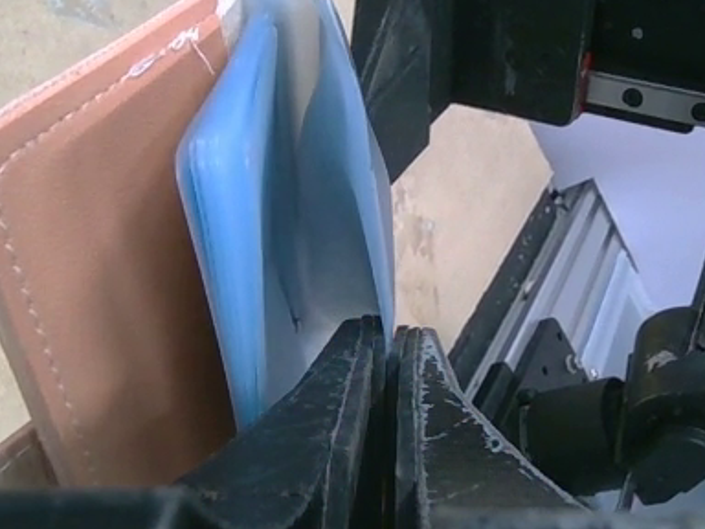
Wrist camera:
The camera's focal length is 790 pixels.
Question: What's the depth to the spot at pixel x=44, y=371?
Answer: Around 10.4 cm

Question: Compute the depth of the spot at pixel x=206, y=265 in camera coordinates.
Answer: Around 10.3 cm

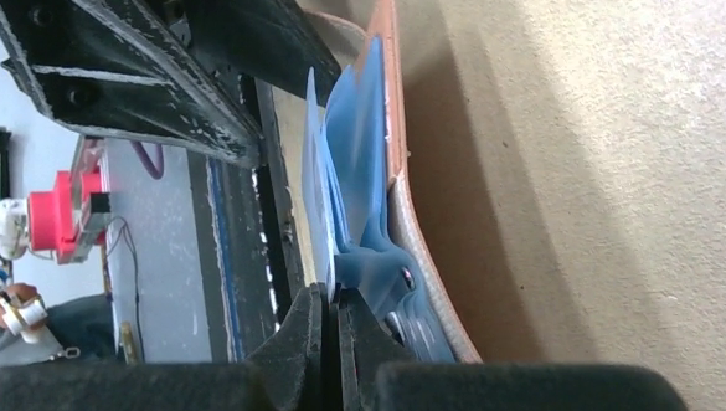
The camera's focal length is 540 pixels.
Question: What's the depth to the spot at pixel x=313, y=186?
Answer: Around 14.5 cm

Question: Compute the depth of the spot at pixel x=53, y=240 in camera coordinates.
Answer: Around 96.2 cm

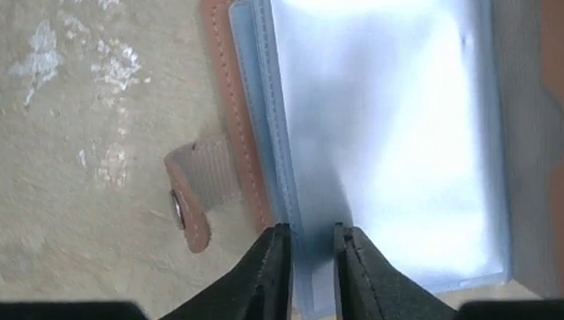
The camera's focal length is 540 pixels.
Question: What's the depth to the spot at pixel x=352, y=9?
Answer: Around 13.9 cm

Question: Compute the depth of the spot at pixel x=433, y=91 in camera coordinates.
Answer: Around 14.8 cm

